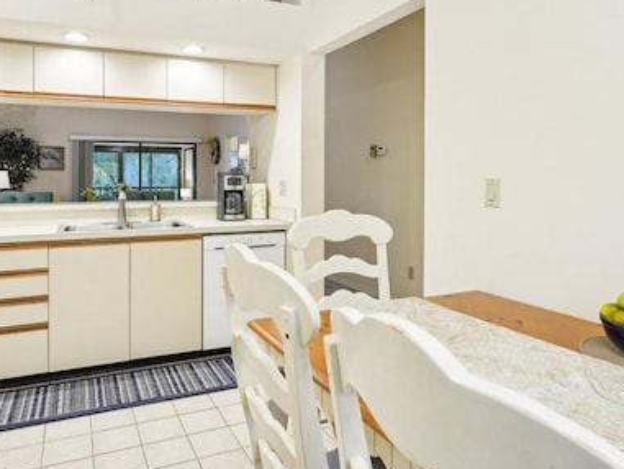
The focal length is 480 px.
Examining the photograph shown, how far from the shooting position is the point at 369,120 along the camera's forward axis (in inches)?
175

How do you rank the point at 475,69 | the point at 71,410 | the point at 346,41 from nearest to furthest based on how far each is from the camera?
the point at 475,69, the point at 71,410, the point at 346,41

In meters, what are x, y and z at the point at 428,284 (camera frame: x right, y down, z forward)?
(0.54, 0.23, 2.35)

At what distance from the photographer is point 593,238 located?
163 centimetres

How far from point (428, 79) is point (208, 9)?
1.53 meters

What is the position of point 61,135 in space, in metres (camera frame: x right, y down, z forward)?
(-1.73, -0.69, 3.15)

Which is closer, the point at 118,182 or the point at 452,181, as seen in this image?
the point at 452,181

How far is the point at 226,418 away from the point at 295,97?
2.08m

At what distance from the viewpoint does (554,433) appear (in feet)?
1.19

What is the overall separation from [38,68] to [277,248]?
1.91 meters

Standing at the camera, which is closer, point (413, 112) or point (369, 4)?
point (369, 4)

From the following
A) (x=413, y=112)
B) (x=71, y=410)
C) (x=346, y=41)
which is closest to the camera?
(x=71, y=410)

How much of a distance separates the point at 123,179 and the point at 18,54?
3.38 feet

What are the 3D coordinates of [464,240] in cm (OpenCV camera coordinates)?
(65, 2, 214)

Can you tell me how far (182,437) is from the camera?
7.34 feet

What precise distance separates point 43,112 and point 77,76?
1.31 feet

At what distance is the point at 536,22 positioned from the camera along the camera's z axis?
1.75 m

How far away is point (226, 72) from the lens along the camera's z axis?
337 cm

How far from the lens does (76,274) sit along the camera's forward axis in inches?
106

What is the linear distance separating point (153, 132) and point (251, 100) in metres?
0.77

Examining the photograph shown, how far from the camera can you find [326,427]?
7.27 ft

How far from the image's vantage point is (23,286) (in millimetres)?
2577

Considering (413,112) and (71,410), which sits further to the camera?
(413,112)
